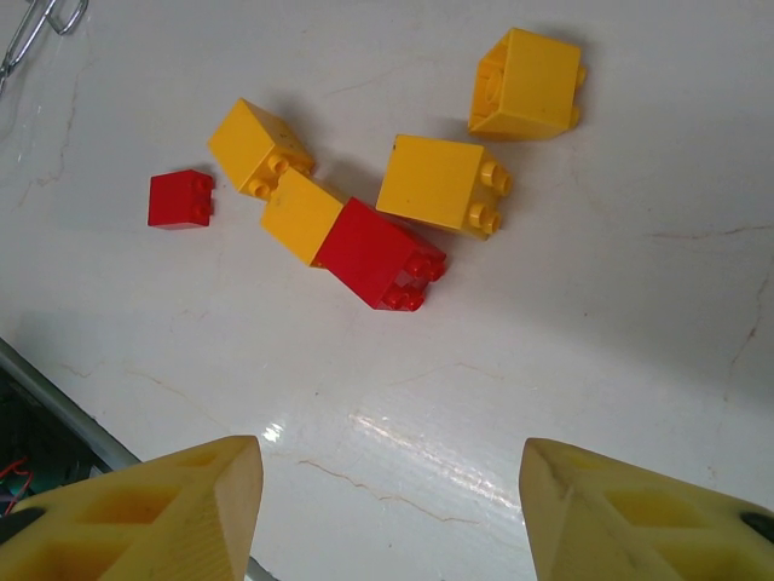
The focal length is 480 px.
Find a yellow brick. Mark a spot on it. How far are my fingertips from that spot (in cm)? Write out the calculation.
Where the fingertips would meet: pixel (391, 460), depth ≈ 9.4 cm
Yellow brick: pixel (444, 184), depth ≈ 17.9 cm
Ahead = object depth − fingertip depth = 17.9 − 9.4 = 8.5 cm
Right of the fingertips ≈ 2.1 cm
Down from the fingertips ≈ -7.3 cm
Straight-line distance = √(ahead² + right² + down²) = √(8.5² + 2.1² + (-7.3)²) = 11.4 cm
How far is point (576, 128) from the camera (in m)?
0.187
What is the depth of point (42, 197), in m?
0.394
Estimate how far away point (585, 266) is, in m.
0.182
